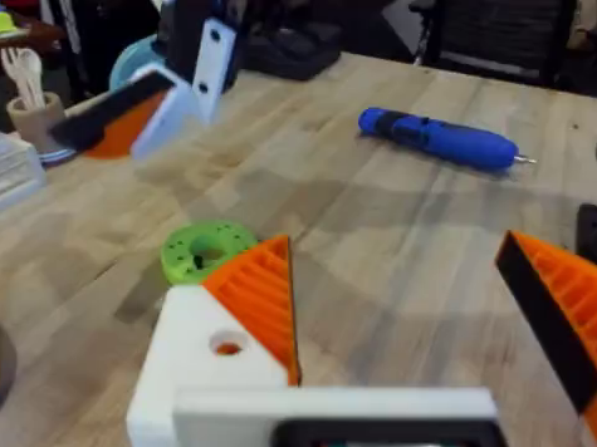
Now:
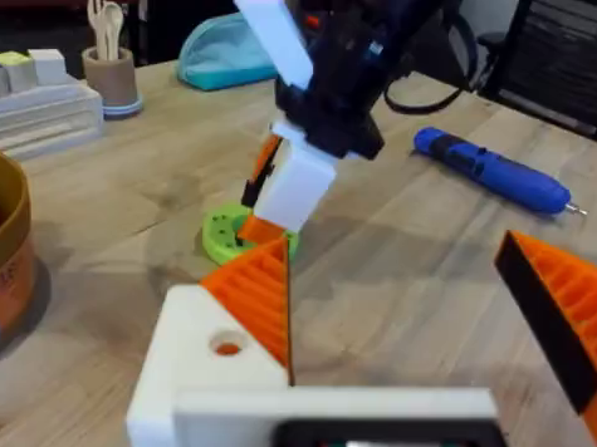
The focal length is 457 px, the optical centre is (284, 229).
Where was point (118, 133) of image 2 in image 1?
[61, 179]
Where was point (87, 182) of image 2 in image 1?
[37, 236]
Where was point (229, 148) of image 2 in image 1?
[177, 170]
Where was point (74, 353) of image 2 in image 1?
[50, 415]
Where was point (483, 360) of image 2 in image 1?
[459, 328]
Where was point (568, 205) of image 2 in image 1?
[517, 157]
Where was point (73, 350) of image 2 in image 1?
[49, 413]
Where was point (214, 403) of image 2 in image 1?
on the gripper
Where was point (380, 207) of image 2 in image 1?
[336, 197]
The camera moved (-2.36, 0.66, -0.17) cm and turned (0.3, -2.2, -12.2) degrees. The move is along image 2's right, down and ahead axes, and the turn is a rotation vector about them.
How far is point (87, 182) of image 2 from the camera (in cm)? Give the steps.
Same point in image 1: (37, 236)
Lens distortion: small
Without the rotation = (37, 236) rotated by (-0.3, 2.2, 12.2) degrees = (63, 189)
Shift in x = 63 - 87 = -24 px
Pixels from centre = 63 - 284 = -221 px
Depth = (focal length × move right - pixels from centre × move ahead) / shift = (457 × (-2.36) - (-221) × (-0.17)) / (-24) = (-1078.52 - 37.57) / (-24) = -1116.09 / (-24) = 46.5 cm
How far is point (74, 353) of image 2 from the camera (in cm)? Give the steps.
Same point in image 1: (50, 415)
Lens distortion: small
Without the rotation = (50, 415) rotated by (-0.3, 2.2, 12.2) degrees = (38, 363)
Shift in x = 38 - 74 = -36 px
Pixels from centre = 38 - 284 = -246 px
Depth = (focal length × move right - pixels from centre × move ahead) / shift = (457 × (-2.36) - (-246) × (-0.17)) / (-36) = (-1078.52 - 41.82) / (-36) = -1120.34 / (-36) = 31.1 cm
